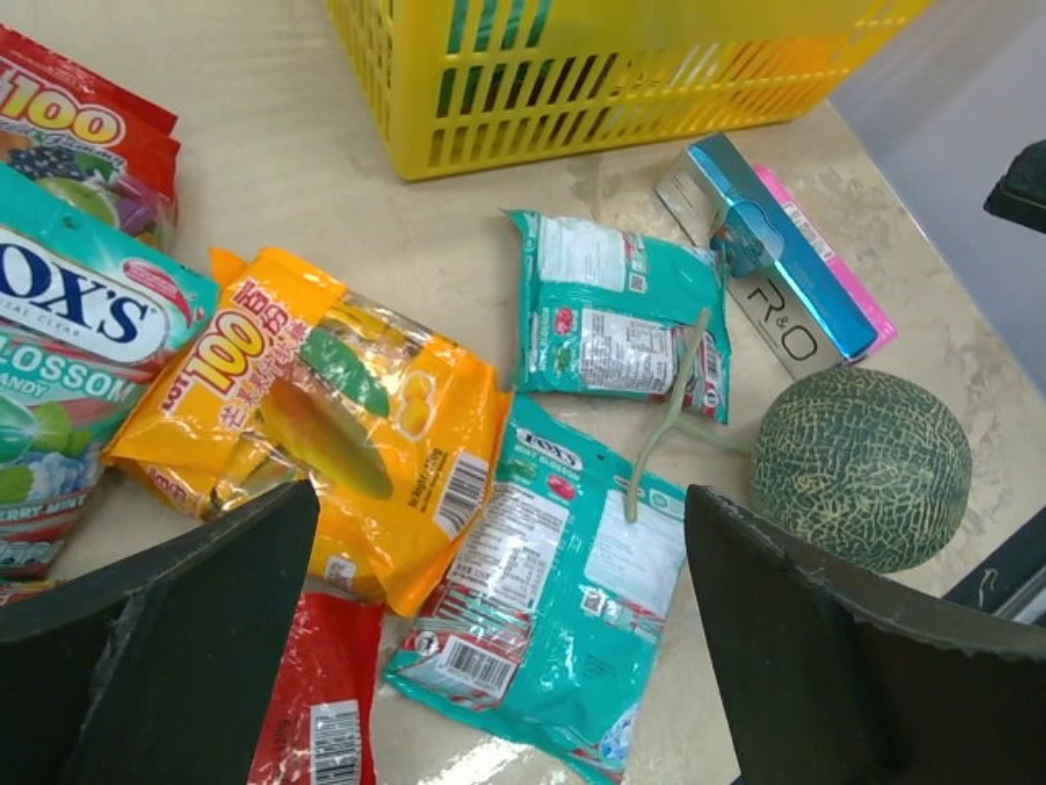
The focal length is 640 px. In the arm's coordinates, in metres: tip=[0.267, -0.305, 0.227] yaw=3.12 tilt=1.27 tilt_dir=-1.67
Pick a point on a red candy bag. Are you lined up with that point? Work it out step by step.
Red candy bag: pixel (314, 743)
Spot straight below the gripper: (418, 590)
Offset right in the image ≈ -0.039 m
Offset up in the image ≈ -0.062 m
Image right, in the arm's axes = (cos(yaw), sin(yaw)) = (cos(3.12), sin(3.12)) = (-1.000, 0.022)
Image up, in the arm's axes = (-sin(yaw), cos(yaw)) = (-0.022, -1.000)
Move = offset right × image right + offset up × image up = -0.039 × (-1.000, 0.022) + (-0.062) × (-0.022, -1.000) = (0.040, 0.061) m
Target = tip + move = (0.267, -0.305) + (0.040, 0.061) = (0.307, -0.244) m
Length of the move = √(0.040² + 0.061²) = 0.073 m
Lined up (within 0.02 m)? 0.073 ≥ 0.02, so no
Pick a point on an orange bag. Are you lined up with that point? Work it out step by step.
Orange bag: pixel (311, 383)
Spot straight below the gripper: (418, 590)
Offset right in the image ≈ -0.060 m
Offset up in the image ≈ 0.094 m
Image right, in the arm's axes = (cos(yaw), sin(yaw)) = (cos(3.12), sin(3.12)) = (-1.000, 0.022)
Image up, in the arm's axes = (-sin(yaw), cos(yaw)) = (-0.022, -1.000)
Move = offset right × image right + offset up × image up = -0.060 × (-1.000, 0.022) + 0.094 × (-0.022, -1.000) = (0.058, -0.095) m
Target = tip + move = (0.267, -0.305) + (0.058, -0.095) = (0.325, -0.400) m
Length of the move = √(0.058² + (-0.095)²) = 0.111 m
Lined up (within 0.02 m)? 0.111 ≥ 0.02, so no
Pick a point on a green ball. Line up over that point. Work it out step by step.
Green ball: pixel (862, 458)
Spot straight below the gripper: (418, 590)
Offset right in the image ≈ 0.211 m
Offset up in the image ≈ 0.064 m
Image right, in the arm's axes = (cos(yaw), sin(yaw)) = (cos(3.12), sin(3.12)) = (-1.000, 0.022)
Image up, in the arm's axes = (-sin(yaw), cos(yaw)) = (-0.022, -1.000)
Move = offset right × image right + offset up × image up = 0.211 × (-1.000, 0.022) + 0.064 × (-0.022, -1.000) = (-0.212, -0.059) m
Target = tip + move = (0.267, -0.305) + (-0.212, -0.059) = (0.055, -0.364) m
Length of the move = √((-0.212)² + (-0.059)²) = 0.220 m
Already lined up (within 0.02 m)? 0.220 ≥ 0.02, so no
